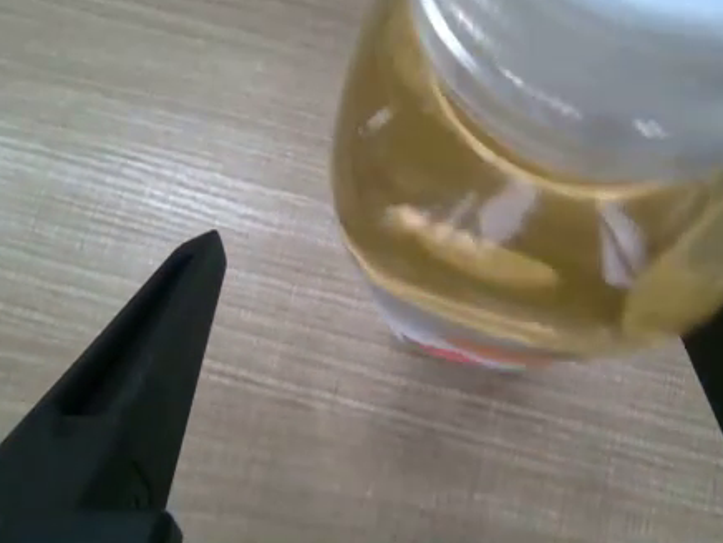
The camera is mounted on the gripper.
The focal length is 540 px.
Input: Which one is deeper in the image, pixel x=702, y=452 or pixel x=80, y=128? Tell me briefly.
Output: pixel x=80, y=128
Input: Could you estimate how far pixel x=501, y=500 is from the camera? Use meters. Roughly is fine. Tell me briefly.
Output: Roughly 0.19 meters.
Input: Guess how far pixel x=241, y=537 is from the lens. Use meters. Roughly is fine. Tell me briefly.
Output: Estimated at 0.19 meters.
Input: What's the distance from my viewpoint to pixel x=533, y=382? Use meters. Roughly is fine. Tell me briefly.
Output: The depth is 0.19 meters.
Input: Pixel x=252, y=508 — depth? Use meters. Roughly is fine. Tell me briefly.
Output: Somewhere near 0.19 meters.
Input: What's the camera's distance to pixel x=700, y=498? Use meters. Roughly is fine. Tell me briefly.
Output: It's roughly 0.18 meters from the lens.
